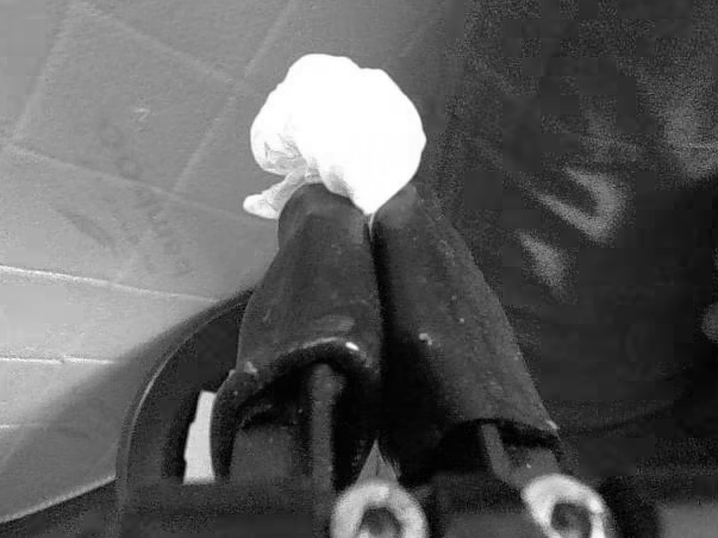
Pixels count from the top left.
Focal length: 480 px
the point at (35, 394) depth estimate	45 centimeters
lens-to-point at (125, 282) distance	40 centimeters
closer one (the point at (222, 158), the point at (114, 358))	The point at (222, 158)
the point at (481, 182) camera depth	35 centimeters
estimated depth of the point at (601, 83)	27 centimeters
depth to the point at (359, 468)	7 centimeters
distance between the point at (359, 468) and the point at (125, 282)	39 centimeters
